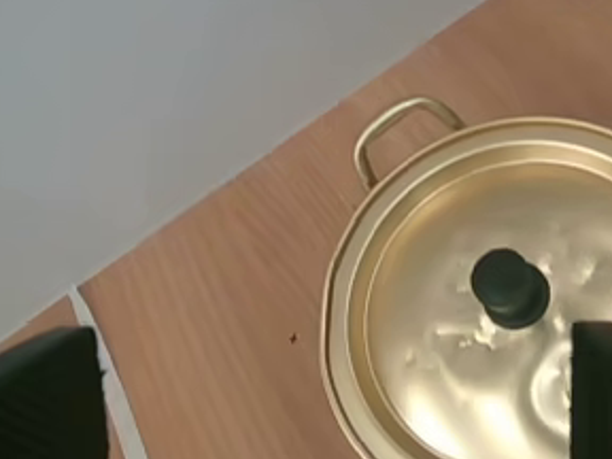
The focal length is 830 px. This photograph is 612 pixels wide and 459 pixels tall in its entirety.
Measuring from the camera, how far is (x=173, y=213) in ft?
1.691

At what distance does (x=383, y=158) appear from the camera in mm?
474

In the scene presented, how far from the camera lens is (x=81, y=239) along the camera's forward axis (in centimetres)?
50.0

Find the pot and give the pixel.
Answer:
[525, 315]

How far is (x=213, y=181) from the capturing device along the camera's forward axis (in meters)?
0.509

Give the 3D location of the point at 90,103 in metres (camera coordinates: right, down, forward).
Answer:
(-0.106, -0.064, 0.424)

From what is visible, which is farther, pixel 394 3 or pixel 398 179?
pixel 394 3

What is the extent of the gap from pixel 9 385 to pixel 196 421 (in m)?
0.368

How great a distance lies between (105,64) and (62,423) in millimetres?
321

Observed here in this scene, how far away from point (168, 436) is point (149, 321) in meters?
0.069

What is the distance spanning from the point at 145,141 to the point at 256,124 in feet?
0.210

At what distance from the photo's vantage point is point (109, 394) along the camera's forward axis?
489mm

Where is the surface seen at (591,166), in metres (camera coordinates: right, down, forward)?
(0.122, -0.026, 0.340)

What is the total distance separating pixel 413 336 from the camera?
0.343 metres

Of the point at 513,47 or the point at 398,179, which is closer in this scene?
the point at 398,179

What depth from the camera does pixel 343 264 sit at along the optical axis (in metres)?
0.367

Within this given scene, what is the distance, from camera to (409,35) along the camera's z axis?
48.0 centimetres
